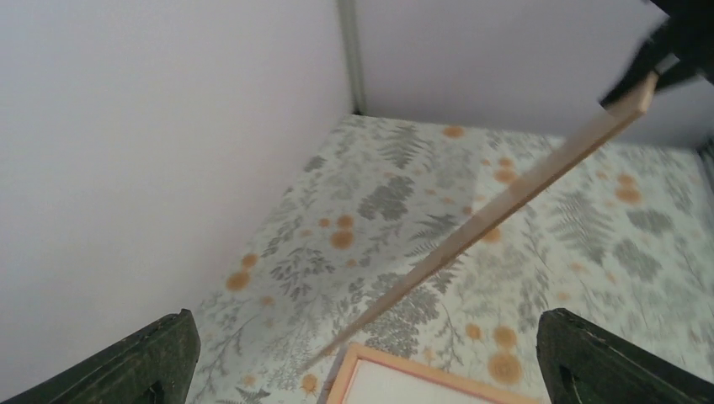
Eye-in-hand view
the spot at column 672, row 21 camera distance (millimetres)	243
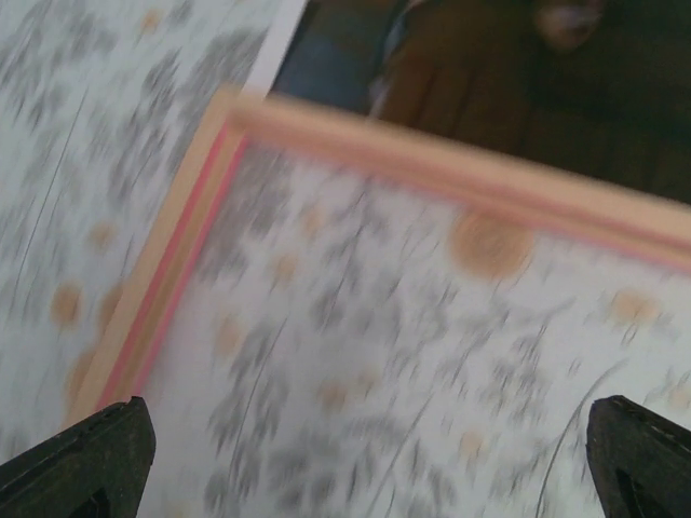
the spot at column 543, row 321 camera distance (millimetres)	209
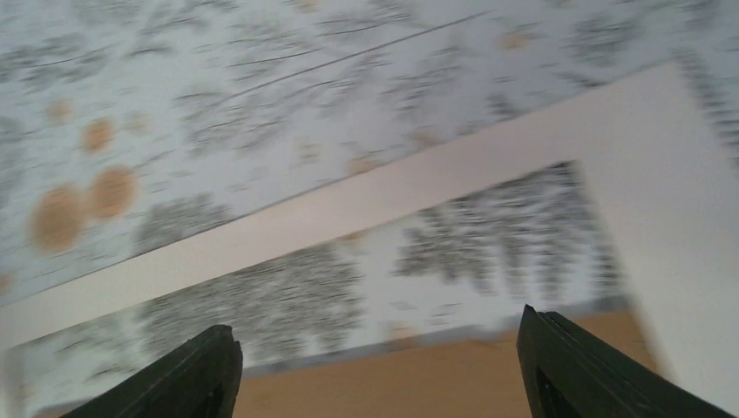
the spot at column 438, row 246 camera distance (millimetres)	159
